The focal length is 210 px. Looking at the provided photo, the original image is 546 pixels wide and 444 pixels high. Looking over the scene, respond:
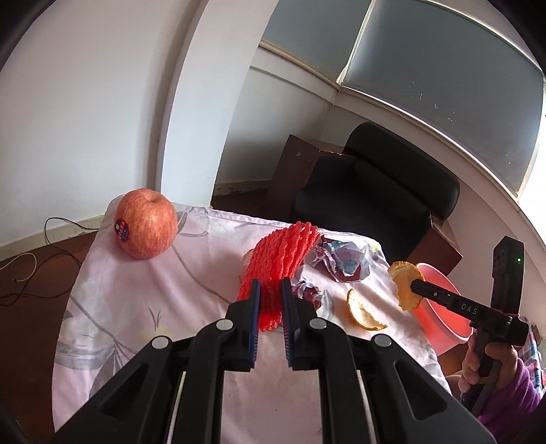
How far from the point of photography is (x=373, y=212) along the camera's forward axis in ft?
3.425

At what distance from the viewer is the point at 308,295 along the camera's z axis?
0.236 meters

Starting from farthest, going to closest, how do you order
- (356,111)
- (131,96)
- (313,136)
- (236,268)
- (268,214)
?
(313,136) > (356,111) > (268,214) > (131,96) > (236,268)

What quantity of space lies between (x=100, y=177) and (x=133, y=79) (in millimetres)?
416

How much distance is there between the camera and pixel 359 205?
1026 mm

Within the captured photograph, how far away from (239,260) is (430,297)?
10.16 inches

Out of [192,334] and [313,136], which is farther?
[313,136]

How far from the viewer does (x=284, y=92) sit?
1099 millimetres

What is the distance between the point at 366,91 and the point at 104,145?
1.661 metres

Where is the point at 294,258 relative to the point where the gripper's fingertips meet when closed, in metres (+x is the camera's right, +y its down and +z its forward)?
(0.016, -0.016, 0.014)

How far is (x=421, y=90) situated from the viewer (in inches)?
35.71

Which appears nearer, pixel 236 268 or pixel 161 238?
pixel 161 238

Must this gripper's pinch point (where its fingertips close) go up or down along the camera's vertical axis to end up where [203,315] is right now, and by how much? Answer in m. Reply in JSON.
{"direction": "down", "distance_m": 0.054}

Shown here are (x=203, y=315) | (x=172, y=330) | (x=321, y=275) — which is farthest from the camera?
(x=321, y=275)

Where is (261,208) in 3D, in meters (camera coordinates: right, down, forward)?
(-0.051, -0.122, 1.139)

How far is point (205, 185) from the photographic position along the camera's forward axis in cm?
93.9

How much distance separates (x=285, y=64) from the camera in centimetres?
91.8

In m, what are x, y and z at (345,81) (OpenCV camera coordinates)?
(0.587, -1.187, 1.289)

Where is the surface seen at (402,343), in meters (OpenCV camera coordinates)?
(0.205, 0.175, 0.247)

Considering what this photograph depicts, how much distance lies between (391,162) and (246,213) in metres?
0.949

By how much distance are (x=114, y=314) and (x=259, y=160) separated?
135.9 cm

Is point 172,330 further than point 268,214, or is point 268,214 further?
point 268,214

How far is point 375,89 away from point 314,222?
119.4 cm

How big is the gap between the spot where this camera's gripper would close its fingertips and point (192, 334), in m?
0.114

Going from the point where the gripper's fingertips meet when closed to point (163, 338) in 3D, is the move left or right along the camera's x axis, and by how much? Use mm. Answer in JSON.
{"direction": "left", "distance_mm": 41}

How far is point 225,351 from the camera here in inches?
2.65

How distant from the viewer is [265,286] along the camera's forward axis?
12.4cm
